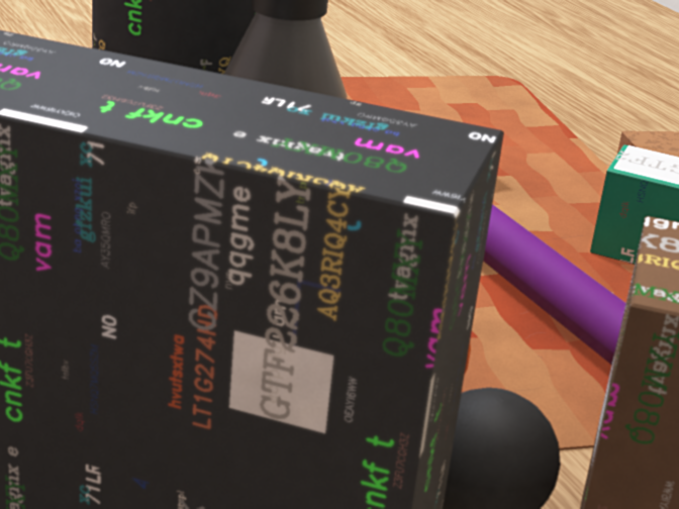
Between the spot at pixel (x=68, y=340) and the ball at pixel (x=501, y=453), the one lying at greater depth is the ball at pixel (x=501, y=453).
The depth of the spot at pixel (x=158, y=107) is 35.2 centimetres.
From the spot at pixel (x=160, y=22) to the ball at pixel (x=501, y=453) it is 22.7 centimetres.
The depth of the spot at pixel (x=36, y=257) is 35.4 centimetres.
